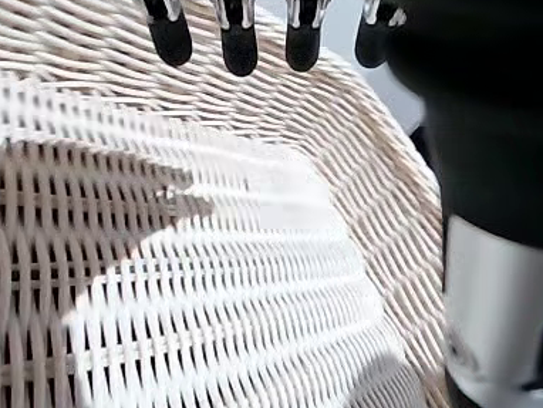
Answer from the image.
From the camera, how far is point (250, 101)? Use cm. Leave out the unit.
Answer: 25.8
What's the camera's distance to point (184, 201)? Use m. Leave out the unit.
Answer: 0.200
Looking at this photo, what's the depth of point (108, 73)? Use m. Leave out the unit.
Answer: 0.197
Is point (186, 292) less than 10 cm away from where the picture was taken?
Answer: no
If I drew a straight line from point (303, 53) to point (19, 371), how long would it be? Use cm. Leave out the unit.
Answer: 13.0
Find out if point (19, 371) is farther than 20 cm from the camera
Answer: no
